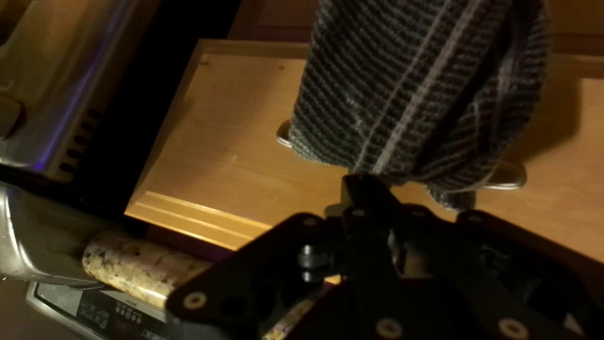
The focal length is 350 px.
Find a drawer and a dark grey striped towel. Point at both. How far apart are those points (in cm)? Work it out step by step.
Drawer: at (225, 182), depth ~ 21.2 cm
Dark grey striped towel: at (424, 71), depth ~ 13.9 cm
Difference in the image plane ~ 10.7 cm
Depth difference = 21.2 - 13.9 = 7.3 cm
Straight-line distance = sqrt(difference in the image plane**2 + depth difference**2) = sqrt(10.7**2 + 7.3**2) = 13.0 cm
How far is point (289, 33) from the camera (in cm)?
29.2
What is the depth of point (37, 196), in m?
0.23
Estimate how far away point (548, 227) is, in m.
0.15
